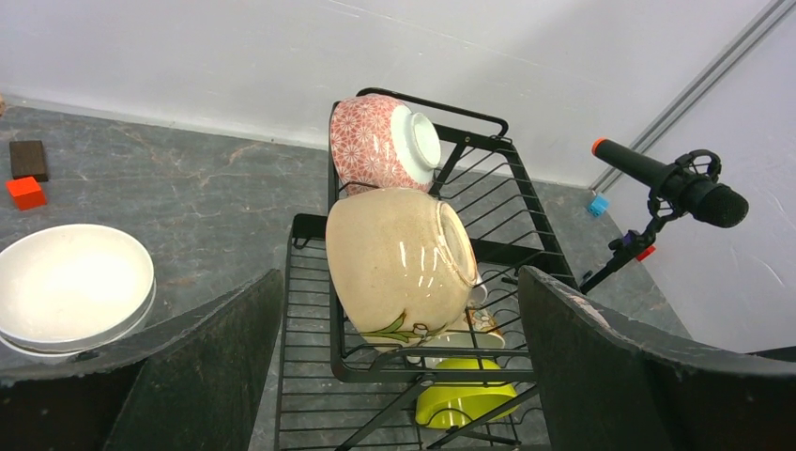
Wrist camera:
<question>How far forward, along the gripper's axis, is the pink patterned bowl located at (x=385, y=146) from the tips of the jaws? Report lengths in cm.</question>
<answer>17 cm forward.</answer>
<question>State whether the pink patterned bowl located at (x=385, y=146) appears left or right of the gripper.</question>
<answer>Should be left.</answer>
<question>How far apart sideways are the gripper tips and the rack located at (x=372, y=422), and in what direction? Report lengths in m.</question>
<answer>0.02 m left to line up with the rack located at (x=372, y=422).</answer>
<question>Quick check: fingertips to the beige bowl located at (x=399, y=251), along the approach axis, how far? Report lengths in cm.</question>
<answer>Around 6 cm forward.</answer>
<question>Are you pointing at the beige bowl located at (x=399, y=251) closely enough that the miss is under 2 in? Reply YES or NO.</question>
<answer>NO</answer>
